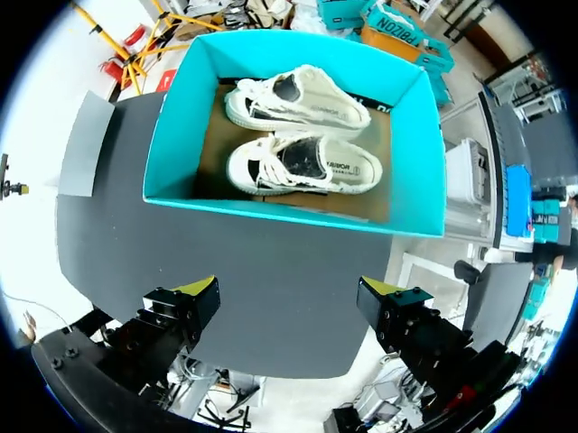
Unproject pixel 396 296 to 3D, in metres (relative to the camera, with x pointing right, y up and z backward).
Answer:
(0.052, -0.040, -0.076)

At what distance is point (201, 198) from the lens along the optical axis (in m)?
0.330

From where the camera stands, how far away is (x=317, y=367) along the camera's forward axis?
1.172ft

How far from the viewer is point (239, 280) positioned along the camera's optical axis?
347 mm

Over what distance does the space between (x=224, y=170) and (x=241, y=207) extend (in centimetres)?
14.4

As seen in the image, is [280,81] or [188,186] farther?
[188,186]

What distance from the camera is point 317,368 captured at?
35.7 centimetres

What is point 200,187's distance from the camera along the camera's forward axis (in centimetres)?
33.0

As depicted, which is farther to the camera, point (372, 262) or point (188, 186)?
point (372, 262)

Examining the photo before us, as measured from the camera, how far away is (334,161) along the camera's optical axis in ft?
1.033

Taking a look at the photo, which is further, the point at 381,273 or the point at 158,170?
the point at 381,273

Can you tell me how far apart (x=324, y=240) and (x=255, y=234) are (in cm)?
13.0

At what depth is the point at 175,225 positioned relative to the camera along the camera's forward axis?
340mm

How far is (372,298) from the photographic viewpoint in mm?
91

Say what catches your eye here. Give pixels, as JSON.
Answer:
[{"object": "shoebox", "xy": [272, 212]}]

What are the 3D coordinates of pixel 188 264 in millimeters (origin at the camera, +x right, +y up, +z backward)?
(-209, -103, -342)

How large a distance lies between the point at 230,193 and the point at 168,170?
126 mm

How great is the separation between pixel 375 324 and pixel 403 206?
27.6 cm
